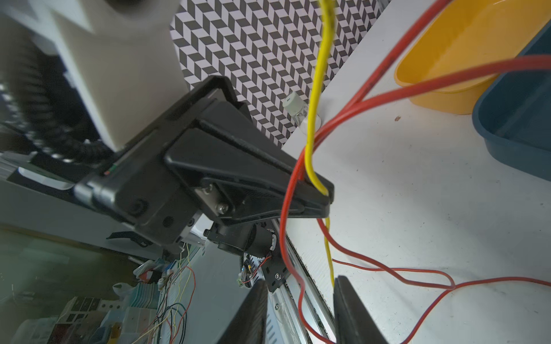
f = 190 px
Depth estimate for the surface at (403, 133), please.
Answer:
The surface at (403, 133) sits about 38.8 centimeters away.
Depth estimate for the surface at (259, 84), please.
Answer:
The surface at (259, 84) sits about 61.8 centimeters away.
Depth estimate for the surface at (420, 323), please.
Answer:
The surface at (420, 323) sits about 22.5 centimeters away.
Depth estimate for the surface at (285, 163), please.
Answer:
The surface at (285, 163) sits about 10.0 centimeters away.
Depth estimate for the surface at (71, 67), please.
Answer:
The surface at (71, 67) sits about 6.8 centimeters away.
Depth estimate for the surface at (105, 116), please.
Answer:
The surface at (105, 116) sits about 8.1 centimeters away.
